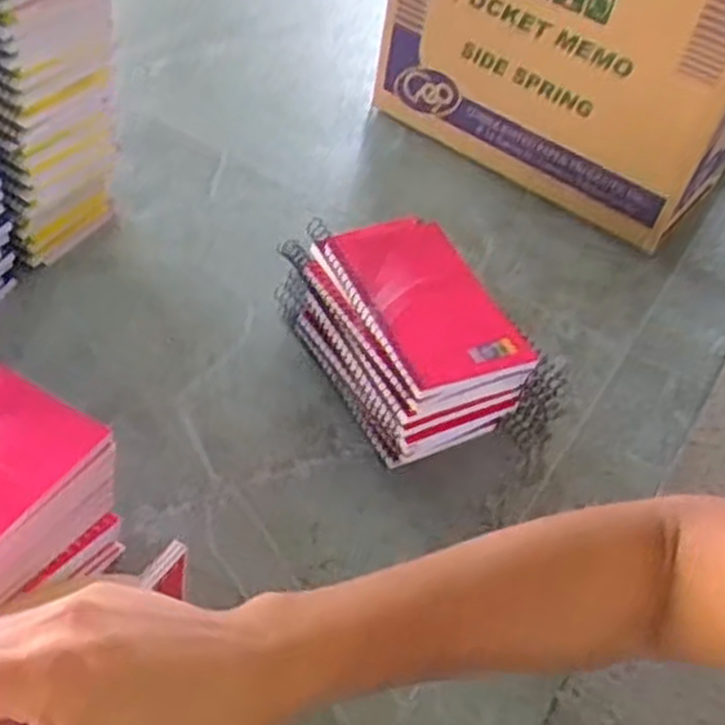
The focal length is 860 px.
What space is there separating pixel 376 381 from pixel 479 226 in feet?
0.835

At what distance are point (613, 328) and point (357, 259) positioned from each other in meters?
0.235

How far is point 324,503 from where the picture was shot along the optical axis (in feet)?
1.683

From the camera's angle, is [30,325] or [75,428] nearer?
[75,428]

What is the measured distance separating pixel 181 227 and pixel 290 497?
0.910 ft

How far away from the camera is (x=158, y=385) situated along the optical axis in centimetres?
56.4

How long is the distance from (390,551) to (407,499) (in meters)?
0.042

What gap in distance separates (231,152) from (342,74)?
0.164 metres

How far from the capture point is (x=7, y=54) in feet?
1.708

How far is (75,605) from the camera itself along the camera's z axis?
27.3cm

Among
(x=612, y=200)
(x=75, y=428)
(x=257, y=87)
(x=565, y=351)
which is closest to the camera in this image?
(x=75, y=428)

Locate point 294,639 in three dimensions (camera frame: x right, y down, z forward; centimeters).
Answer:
(-2.3, 9.6, 29.7)

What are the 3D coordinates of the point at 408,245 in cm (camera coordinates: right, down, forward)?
(2.9, -7.4, 54.8)

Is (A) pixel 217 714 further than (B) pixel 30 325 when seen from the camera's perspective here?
No

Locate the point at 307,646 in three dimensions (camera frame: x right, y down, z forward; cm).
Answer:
(-1.9, 9.8, 29.6)

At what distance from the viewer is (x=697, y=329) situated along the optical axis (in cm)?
67.6

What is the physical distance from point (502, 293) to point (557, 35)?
0.206 meters

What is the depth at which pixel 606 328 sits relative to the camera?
26.05 inches

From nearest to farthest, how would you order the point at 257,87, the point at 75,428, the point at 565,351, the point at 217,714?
1. the point at 217,714
2. the point at 75,428
3. the point at 565,351
4. the point at 257,87

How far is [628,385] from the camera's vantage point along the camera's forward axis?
621 millimetres

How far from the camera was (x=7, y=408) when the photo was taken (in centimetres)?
42.9

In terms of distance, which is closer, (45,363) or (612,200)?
(45,363)

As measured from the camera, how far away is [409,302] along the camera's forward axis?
0.511 metres
